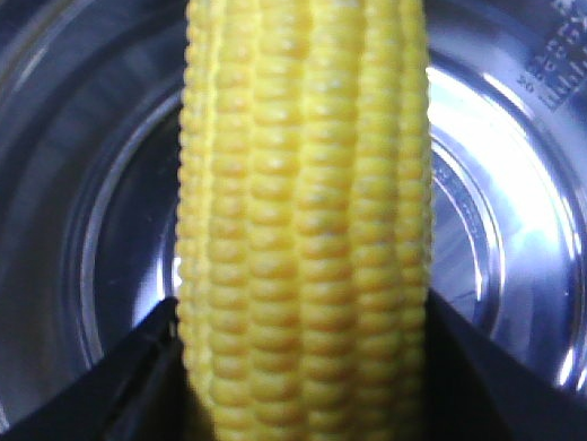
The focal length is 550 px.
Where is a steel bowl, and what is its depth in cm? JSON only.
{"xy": [540, 219], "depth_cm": 19.2}
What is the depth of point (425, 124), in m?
0.095
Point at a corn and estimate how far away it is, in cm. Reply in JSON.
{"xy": [303, 173], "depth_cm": 8.5}
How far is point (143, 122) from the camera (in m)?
0.198
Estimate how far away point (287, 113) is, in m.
0.085
